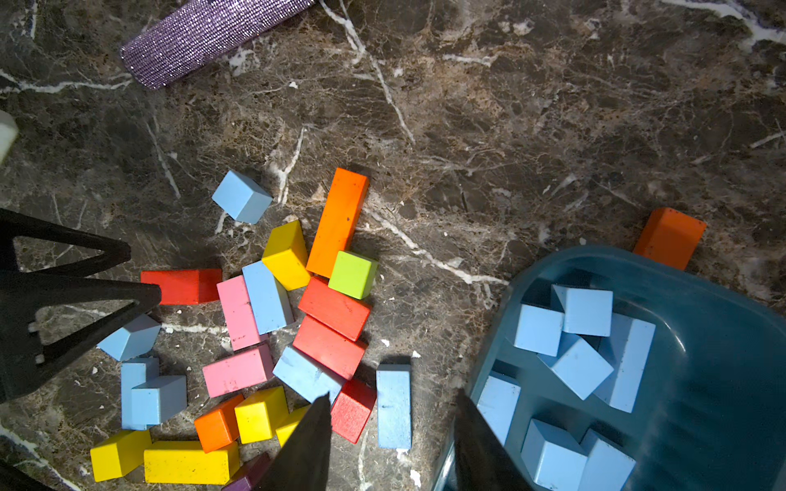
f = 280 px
In the picture, if the red-orange block near (189, 285) slid a little to the right, would the sideways gap between the red-orange block near (189, 285) and the orange block near (350, 185) widen?

no

From the viewpoint of someone facing the lens, which side is the orange block near (350, 185) on when compared to the red-orange block near (189, 285), left or right?

left

